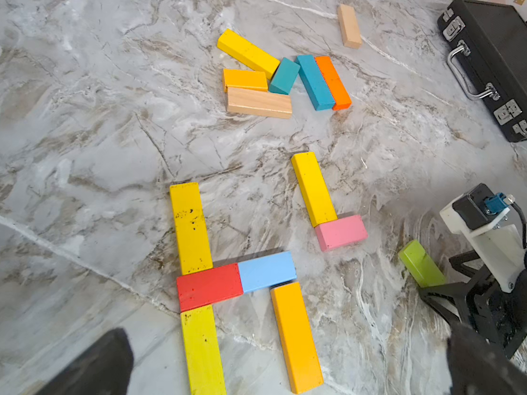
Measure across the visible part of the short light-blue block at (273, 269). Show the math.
Real span ≈ 5.8 cm
Edge pixels: (240, 278), (293, 264)
Span in pixels = √((293 − 240)² + (278 − 264)²) = 55 px
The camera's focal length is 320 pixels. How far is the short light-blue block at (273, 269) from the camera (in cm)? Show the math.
Distance from the camera = focal length × real span / span in pixels = 320 × 5.8 / 55 = 33.7 cm
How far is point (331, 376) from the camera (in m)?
0.324
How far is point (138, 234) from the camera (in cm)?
32.3
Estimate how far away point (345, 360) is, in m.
0.335
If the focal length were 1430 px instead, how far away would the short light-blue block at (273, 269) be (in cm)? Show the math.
Distance from the camera = focal length × real span / span in pixels = 1430 × 5.8 / 55 = 150.8 cm
